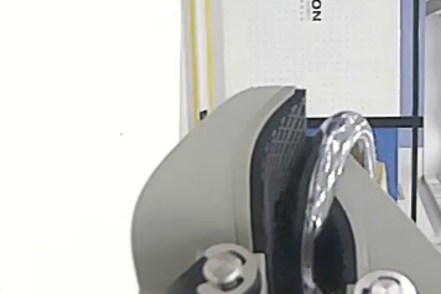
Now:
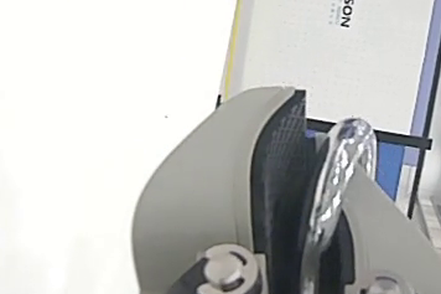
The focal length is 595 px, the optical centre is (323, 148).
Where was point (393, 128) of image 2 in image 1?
[383, 112]
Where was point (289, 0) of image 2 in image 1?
[257, 5]
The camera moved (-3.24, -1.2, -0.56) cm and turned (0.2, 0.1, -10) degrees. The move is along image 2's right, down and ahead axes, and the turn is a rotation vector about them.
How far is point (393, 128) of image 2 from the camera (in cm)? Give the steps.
Match in image 1: (383, 112)
Lens distortion: small
Without the rotation = (383, 112) rotated by (-0.2, -0.1, 10) degrees = (387, 125)
Parallax in x = 387 - 393 = -6 px, too small to triangulate
Depth by eye ≈ 302.9 cm
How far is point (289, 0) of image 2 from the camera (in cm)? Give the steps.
Match in image 1: (257, 5)
Lens distortion: small
Without the rotation = (257, 5) rotated by (-0.2, -0.1, 10) degrees = (282, -2)
Parallax in x = 282 - 289 = -7 px, too small to triangulate
Depth by eye ≈ 294.2 cm
